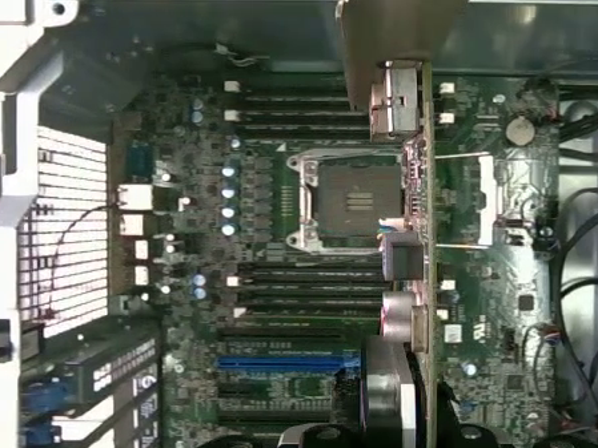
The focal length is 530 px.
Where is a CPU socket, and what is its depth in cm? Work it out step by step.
Location: (349, 184)
Endpoints: (344, 149), (344, 254)
Apparent size = 254 - 149 = 105 px
Real size ~ 7.4 cm
Depth = focal length * real size / apparent size = 530 * 7.4 / 105 = 37.4 cm
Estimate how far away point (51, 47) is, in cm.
23.4
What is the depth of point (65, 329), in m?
0.29
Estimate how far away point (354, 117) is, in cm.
37.0
